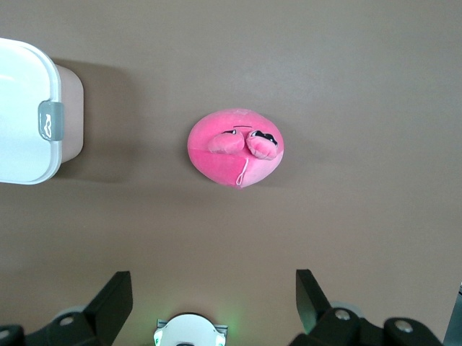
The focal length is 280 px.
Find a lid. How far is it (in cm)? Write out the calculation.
Position in the image: (31, 107)
Endpoints: (31, 45), (31, 183)
Span in pixels = 183 - 45 = 138 px
True span ≈ 23.1 cm
Distance = focal length × true span / span in pixels = 280 × 23.1 / 138 = 46.9 cm
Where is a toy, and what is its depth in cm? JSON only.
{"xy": [234, 144], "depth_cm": 43.3}
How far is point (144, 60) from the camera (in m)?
0.585
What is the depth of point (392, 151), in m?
0.628
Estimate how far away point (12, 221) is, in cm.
66.9
